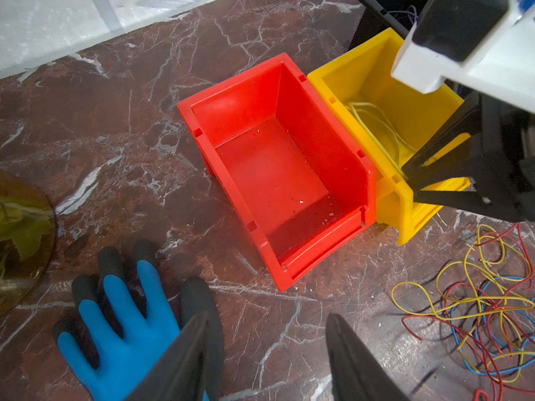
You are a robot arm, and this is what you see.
Tell me how far into the scene the blue glove sits, measured from the camera. Reply in plain English.
=> Roughly 0.190 metres from the viewpoint.
TCP to the yellow plastic bin at pixel (354, 79), side/vertical/depth components? Reply in plain English.
=> Go 0.107 metres to the right, 0.084 metres up and 0.245 metres forward.
The red bin at pixel (293, 170) within 0.1 metres of the fingers' ends?
=> No.
Compared with the jaws, is the blue glove on the left or the right? Reply in plain English.
=> That's left.
